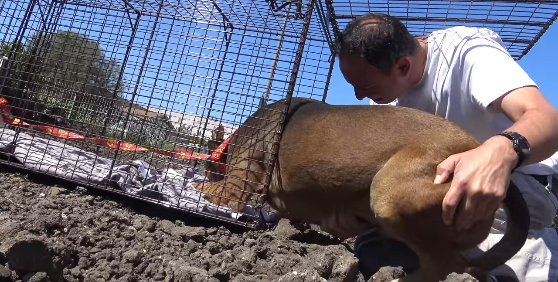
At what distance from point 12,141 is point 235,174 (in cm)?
206

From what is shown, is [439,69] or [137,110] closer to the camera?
[439,69]

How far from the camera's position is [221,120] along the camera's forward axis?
3.24m

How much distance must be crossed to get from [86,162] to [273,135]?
1810 mm

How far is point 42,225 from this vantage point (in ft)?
6.68

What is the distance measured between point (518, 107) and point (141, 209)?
2736mm

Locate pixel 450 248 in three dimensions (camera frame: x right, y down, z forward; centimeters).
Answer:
(102, 64, 227)

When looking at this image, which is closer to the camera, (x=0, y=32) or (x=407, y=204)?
(x=407, y=204)

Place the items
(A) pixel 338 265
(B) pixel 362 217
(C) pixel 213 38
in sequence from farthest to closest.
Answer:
(C) pixel 213 38, (B) pixel 362 217, (A) pixel 338 265

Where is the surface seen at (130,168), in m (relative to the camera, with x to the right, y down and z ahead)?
(-1.46, 0.27, 3.79)

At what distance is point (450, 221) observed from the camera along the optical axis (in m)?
2.08

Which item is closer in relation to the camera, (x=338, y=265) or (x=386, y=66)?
(x=338, y=265)

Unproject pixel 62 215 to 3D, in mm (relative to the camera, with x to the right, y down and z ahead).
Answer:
(-1288, 445, 2271)

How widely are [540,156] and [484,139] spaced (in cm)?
83

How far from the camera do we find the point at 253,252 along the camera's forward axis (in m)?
2.26

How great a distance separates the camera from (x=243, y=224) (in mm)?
3062

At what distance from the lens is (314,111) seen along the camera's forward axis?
3.27 meters

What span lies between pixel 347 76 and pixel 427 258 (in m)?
1.49

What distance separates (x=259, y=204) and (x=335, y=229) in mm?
657

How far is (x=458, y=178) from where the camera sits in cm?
188

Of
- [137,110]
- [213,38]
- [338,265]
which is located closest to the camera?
[338,265]

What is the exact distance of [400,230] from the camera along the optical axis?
2375 mm

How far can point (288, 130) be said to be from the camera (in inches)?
127
